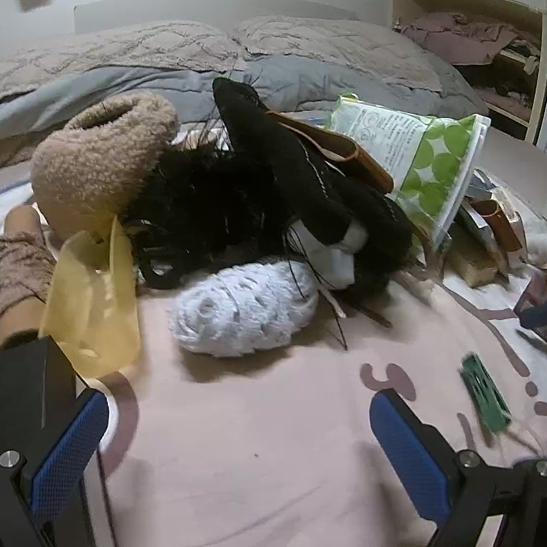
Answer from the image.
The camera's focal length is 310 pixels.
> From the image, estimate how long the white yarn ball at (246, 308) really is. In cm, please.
7.7 cm
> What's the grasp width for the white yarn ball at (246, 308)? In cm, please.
4.3 cm
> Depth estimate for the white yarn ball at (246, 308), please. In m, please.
0.147 m
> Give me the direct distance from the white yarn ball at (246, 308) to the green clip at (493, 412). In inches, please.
5.9 in
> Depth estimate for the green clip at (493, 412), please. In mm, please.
120 mm
